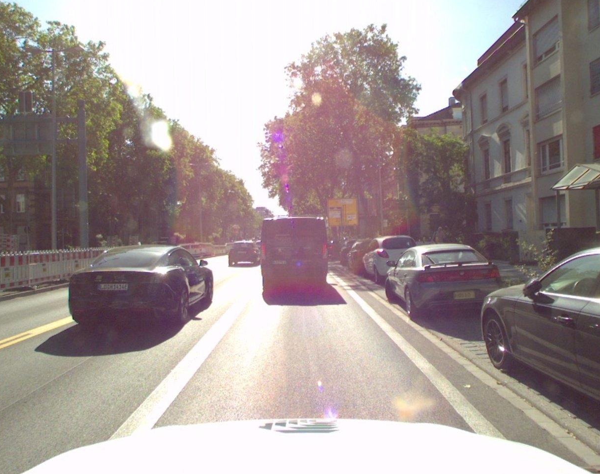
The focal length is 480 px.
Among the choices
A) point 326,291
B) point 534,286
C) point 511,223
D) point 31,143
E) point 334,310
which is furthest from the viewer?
point 511,223

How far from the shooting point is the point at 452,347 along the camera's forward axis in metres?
6.72

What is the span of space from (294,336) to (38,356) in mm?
3622

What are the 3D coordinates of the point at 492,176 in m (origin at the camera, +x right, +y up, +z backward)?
(13.05, 4.02, -32.81)

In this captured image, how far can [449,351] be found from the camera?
6503 mm

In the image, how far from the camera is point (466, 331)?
7.45 meters

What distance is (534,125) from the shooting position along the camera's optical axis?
25.1 metres

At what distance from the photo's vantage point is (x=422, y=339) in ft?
23.9

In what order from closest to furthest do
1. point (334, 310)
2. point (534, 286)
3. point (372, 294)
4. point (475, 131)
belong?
point (534, 286), point (334, 310), point (372, 294), point (475, 131)

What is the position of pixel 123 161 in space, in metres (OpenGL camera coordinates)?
(-20.21, 8.56, -54.53)

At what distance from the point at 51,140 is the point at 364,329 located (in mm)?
15190

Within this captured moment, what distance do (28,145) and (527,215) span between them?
26.3m

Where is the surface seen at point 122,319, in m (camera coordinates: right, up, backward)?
(-2.77, -1.26, -7.41)

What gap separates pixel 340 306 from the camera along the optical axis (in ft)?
35.4

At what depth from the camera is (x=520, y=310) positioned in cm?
483

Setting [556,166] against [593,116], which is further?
[556,166]

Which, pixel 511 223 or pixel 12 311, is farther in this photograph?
pixel 511 223

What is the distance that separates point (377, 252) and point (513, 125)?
18.9m

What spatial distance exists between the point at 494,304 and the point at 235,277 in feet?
47.7

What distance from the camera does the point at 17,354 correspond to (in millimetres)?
6787

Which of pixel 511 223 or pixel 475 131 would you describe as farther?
pixel 475 131

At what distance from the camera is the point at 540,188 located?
2496cm

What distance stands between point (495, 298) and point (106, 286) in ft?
18.5
